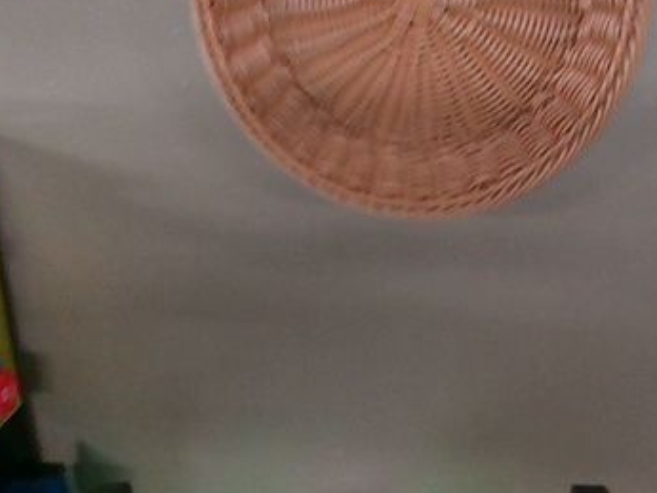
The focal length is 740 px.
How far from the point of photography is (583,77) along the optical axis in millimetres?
485

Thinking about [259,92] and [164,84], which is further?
[164,84]

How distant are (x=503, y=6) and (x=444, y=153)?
0.362 feet

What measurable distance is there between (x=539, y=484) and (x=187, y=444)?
33.5 cm

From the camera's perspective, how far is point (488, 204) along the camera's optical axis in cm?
51.1

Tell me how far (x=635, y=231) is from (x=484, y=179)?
13.8 cm

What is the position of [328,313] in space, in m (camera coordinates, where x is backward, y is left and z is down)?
(-0.634, -0.001, 0.057)

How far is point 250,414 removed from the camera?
2.270 ft

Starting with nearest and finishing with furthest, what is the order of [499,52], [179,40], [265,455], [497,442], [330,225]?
[499,52]
[179,40]
[330,225]
[497,442]
[265,455]

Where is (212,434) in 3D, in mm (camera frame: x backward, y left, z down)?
(-709, 108, 178)

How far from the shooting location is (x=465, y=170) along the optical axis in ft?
1.741

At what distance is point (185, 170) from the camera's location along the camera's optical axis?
1.987 ft

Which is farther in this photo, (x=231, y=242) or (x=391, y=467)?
(x=391, y=467)

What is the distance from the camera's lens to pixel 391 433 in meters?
0.672

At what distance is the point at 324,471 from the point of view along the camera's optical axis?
70.4cm

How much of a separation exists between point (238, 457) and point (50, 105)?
356 millimetres

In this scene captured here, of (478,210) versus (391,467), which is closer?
(478,210)

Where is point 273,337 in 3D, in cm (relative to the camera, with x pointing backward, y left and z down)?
(-65.4, 4.7, 8.0)

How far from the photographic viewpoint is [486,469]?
670 millimetres

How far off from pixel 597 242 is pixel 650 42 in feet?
0.511

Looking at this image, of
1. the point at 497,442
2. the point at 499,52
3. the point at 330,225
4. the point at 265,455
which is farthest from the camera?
the point at 265,455

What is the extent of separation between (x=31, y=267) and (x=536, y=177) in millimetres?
438

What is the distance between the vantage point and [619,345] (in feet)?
1.956
